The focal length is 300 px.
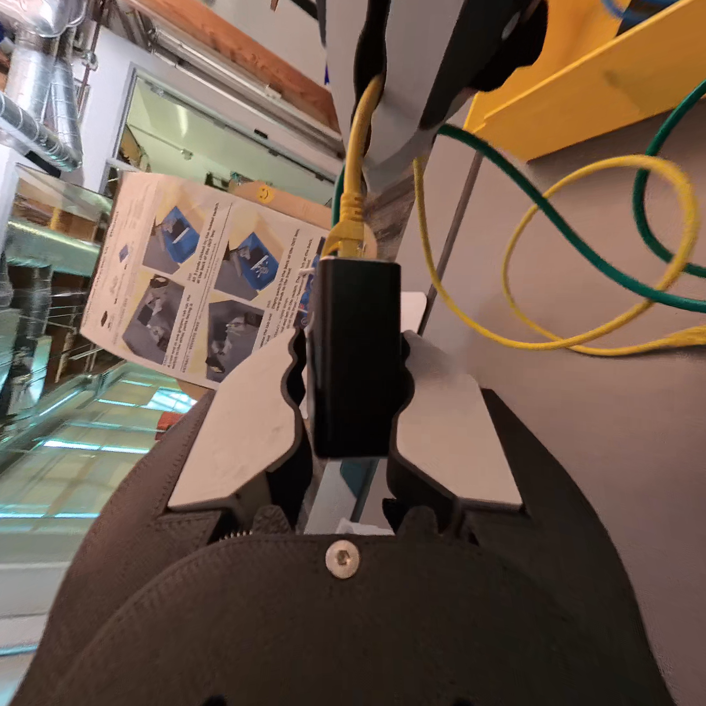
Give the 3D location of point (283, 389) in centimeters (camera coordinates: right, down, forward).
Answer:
(-2.2, 1.1, 9.2)

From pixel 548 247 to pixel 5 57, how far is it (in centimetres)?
428.4

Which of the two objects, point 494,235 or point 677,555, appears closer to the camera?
point 677,555

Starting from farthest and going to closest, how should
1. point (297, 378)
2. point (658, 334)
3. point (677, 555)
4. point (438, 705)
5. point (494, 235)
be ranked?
1. point (494, 235)
2. point (658, 334)
3. point (677, 555)
4. point (297, 378)
5. point (438, 705)

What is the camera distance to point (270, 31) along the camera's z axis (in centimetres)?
381.8

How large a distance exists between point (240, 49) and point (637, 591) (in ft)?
10.902

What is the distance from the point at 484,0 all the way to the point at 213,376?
18.18 inches

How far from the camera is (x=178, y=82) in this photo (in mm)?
3145

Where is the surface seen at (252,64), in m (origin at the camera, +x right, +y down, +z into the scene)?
(-0.774, -2.221, 2.280)

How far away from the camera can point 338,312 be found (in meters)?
0.093

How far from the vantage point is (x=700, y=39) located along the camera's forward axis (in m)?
0.206

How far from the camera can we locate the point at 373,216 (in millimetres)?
2770

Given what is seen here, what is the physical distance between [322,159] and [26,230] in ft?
10.534

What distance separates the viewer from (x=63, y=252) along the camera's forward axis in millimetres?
3520

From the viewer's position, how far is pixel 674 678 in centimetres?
18.6

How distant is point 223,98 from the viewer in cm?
333.9

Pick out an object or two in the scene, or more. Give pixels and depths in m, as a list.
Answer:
- black switch (357, 355): 0.094 m
